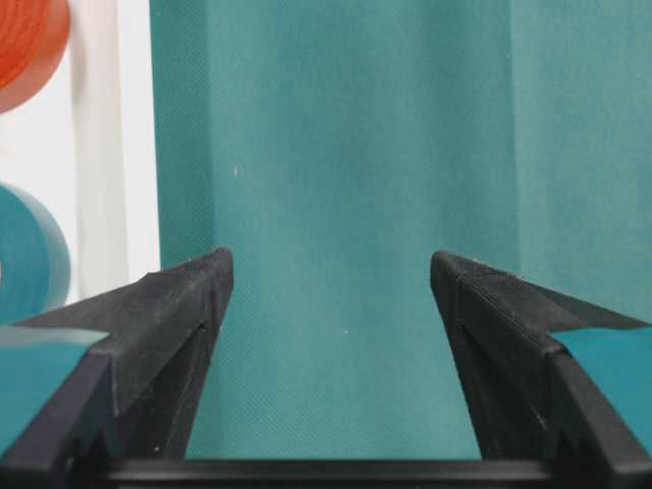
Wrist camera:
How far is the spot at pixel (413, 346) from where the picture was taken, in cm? approximately 24.9 centimetres
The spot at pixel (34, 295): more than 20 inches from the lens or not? no
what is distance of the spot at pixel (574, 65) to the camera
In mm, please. approximately 254 millimetres
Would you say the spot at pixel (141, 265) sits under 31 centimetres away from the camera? yes
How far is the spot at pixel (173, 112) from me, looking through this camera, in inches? approximately 9.9 inches
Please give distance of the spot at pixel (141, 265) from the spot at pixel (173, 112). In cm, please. approximately 7.2 centimetres
